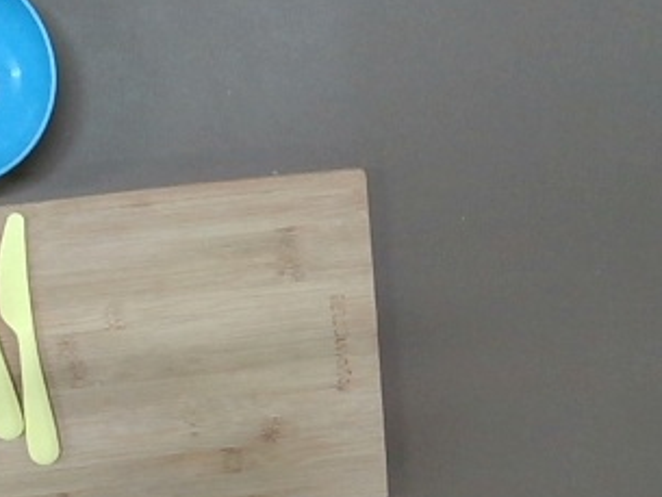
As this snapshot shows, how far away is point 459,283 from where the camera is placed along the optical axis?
60.9 cm

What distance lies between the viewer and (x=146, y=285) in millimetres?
555

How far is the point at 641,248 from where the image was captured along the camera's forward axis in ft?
2.068

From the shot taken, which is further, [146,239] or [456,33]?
[456,33]

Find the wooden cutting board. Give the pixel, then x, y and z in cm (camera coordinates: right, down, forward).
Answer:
[150,357], at (-12.3, 7.4, 56.0)

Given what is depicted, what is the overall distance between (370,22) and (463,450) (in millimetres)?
307

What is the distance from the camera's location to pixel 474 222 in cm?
60.7

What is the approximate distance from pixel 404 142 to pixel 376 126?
0.022 m

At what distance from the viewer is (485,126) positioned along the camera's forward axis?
0.602m

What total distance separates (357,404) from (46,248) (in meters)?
0.238

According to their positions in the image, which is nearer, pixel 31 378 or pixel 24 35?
pixel 24 35

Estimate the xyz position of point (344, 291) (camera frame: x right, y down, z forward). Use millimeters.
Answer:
(8, 30, 580)

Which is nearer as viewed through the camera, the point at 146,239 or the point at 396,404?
the point at 146,239

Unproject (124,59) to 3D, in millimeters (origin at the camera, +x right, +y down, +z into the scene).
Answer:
(-136, -124, 554)

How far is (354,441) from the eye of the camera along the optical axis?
59.2 centimetres

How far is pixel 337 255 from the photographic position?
1.894ft

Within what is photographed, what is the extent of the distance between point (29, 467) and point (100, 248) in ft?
0.529

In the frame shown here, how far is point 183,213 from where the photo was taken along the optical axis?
55.6 cm
